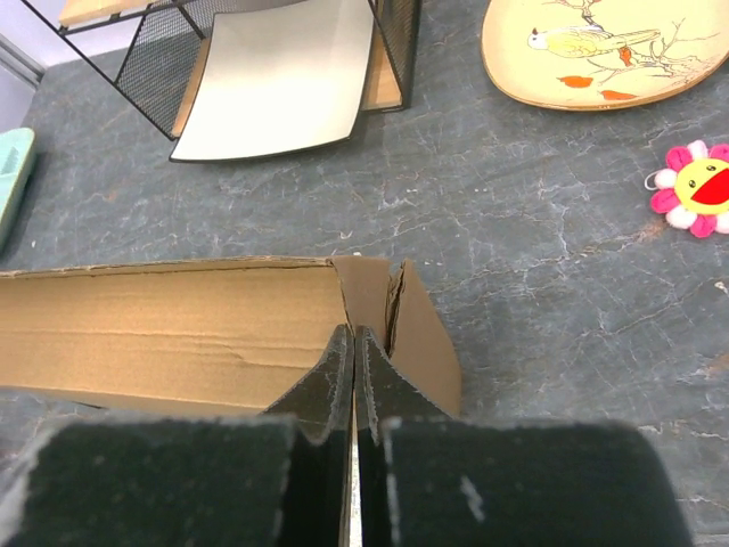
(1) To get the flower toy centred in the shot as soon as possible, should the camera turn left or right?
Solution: right
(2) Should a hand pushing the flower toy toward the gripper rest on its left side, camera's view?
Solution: no
